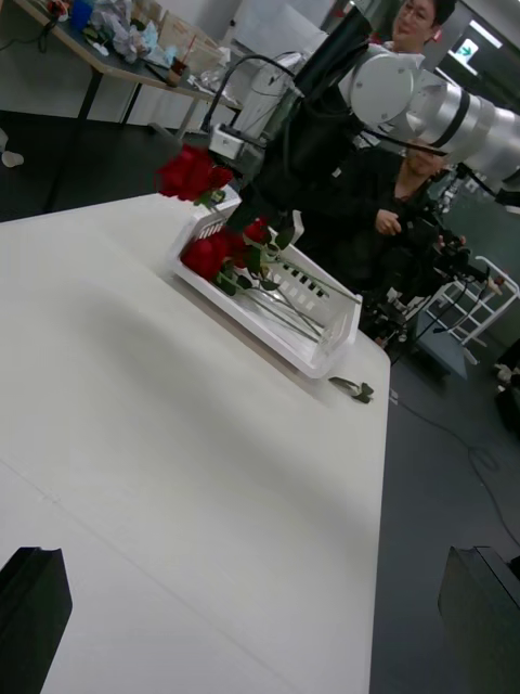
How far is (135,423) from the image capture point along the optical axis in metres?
0.517

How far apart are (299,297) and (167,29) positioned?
2335mm

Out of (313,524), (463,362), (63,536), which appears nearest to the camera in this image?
(63,536)

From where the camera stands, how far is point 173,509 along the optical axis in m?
0.465

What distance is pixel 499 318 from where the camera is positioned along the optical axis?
4289 mm

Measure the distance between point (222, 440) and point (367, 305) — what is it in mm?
741

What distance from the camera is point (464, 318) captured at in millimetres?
3808

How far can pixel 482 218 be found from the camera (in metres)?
3.997

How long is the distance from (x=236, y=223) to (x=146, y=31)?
84.13 inches

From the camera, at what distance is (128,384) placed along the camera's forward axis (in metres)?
0.554

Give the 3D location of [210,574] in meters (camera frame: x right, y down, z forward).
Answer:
(-0.048, 0.234, 0.436)

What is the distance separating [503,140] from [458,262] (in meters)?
0.632

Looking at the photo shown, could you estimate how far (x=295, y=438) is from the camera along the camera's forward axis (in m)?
0.677

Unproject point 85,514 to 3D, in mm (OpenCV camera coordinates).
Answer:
(-165, 161, 405)

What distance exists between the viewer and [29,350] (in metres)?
0.501

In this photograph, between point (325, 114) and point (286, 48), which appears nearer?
point (325, 114)

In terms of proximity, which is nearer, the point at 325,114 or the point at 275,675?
the point at 275,675

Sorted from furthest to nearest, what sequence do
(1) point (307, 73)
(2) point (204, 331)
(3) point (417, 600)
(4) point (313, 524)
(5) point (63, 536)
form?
(3) point (417, 600) → (2) point (204, 331) → (4) point (313, 524) → (1) point (307, 73) → (5) point (63, 536)

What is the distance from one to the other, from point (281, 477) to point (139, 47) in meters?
2.183

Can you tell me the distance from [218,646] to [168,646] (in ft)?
0.165

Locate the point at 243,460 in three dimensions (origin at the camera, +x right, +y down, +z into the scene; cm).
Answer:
(-1.9, 15.3, 57.6)

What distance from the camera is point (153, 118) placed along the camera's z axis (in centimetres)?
375.2

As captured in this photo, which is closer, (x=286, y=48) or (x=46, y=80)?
(x=46, y=80)
